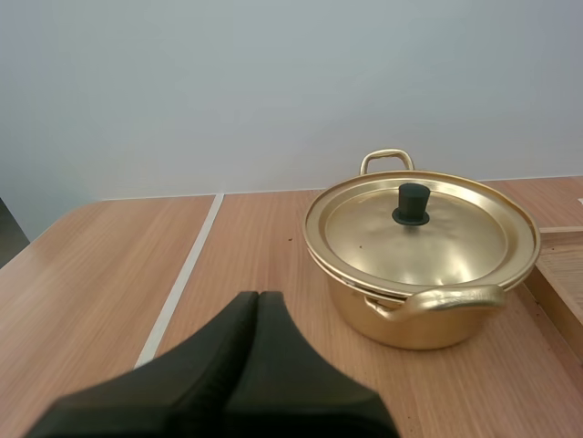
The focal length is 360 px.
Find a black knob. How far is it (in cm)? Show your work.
Pixel: (411, 203)
Opposite edges: (409, 224), (412, 183)
Span in the image = √((412 − 409)² + (224 − 183)²) = 41 px
True span ≈ 3.1 cm
Depth = focal length × true span / span in the image = 360 × 3.1 / 41 = 27.2 cm
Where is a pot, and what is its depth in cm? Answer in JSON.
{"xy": [421, 309], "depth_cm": 18.3}
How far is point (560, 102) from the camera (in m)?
0.413
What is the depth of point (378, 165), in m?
0.469
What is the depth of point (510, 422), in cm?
21.1
